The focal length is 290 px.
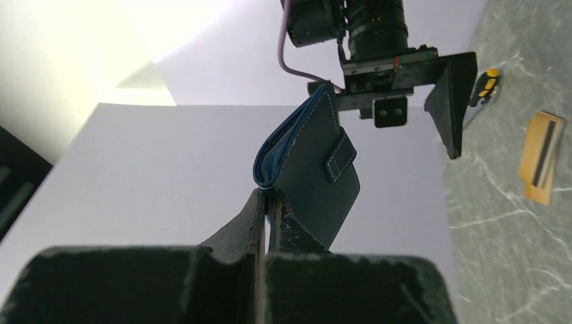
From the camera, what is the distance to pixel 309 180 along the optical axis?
0.16 metres

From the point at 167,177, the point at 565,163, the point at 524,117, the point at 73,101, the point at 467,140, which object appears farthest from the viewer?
the point at 73,101

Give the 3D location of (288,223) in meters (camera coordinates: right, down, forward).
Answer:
(0.001, 0.020, 0.099)

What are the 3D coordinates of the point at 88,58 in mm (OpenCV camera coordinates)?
(-614, -328, 897)

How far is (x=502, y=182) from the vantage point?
0.47 metres

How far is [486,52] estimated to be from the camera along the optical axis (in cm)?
54.6

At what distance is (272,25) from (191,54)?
0.849 ft

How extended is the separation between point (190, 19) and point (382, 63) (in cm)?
63.4

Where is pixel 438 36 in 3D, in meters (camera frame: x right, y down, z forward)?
(0.357, -0.296, 0.672)

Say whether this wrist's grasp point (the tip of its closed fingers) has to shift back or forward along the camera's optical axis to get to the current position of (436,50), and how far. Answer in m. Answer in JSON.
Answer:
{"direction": "forward", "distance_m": 0.094}

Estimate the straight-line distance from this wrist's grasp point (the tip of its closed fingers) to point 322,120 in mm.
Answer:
52

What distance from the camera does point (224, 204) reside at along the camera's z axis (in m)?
0.79

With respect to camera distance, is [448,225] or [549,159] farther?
[448,225]

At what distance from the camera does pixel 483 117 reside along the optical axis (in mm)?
545

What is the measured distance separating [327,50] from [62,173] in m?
0.87

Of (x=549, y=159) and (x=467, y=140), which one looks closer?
(x=549, y=159)

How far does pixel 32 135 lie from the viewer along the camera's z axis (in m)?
1.38

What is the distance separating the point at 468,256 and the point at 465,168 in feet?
0.60

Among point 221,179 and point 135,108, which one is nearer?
point 221,179

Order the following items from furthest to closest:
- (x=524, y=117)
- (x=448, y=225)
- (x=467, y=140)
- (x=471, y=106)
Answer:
(x=448, y=225), (x=467, y=140), (x=471, y=106), (x=524, y=117)

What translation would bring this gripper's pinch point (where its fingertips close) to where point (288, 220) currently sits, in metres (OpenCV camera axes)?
(0.007, 0.002, -0.047)

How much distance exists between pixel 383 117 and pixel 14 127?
66.38 inches

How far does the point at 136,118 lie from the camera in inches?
38.91

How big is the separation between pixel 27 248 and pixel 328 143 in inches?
38.11

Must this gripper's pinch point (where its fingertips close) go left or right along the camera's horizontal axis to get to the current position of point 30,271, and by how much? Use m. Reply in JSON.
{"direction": "left", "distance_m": 0.023}

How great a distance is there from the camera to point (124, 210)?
2.653ft

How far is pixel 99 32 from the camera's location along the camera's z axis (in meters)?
0.81
